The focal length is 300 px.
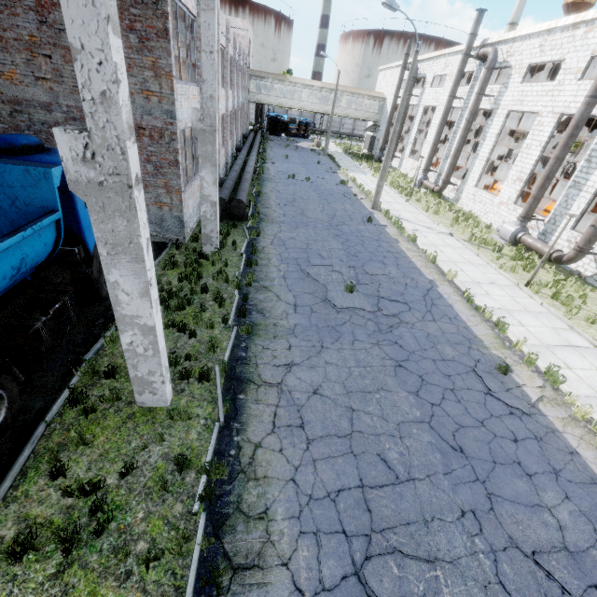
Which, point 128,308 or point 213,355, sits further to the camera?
point 213,355

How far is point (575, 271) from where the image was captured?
15.5m

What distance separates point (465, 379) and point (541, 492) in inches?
108

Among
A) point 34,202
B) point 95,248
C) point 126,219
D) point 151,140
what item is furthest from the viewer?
point 151,140

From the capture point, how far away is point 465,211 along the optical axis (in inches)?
941

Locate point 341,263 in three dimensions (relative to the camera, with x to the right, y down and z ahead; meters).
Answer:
(1.84, -1.48, 12.66)

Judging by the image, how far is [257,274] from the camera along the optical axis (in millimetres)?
10984

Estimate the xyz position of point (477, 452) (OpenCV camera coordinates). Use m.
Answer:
(3.68, 3.18, 6.16)

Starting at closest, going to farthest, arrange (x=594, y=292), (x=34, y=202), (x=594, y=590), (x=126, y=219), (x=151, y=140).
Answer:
(x=126, y=219) → (x=594, y=590) → (x=34, y=202) → (x=151, y=140) → (x=594, y=292)

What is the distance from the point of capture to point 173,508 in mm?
4629

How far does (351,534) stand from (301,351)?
13.3 ft

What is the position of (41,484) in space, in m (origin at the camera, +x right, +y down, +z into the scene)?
(-4.01, 2.90, 4.66)

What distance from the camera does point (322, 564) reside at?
4285mm

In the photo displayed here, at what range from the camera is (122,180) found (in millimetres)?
3646

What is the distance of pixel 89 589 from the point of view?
380 centimetres

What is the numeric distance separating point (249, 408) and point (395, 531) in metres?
3.32

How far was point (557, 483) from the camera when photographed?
584cm

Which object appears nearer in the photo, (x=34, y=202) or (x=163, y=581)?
(x=163, y=581)

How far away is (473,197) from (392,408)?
2264 centimetres

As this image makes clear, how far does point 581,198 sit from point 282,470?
1977 cm

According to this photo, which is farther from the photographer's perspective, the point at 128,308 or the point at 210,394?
the point at 210,394

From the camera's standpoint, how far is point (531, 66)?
19156 millimetres

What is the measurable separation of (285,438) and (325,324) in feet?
12.9
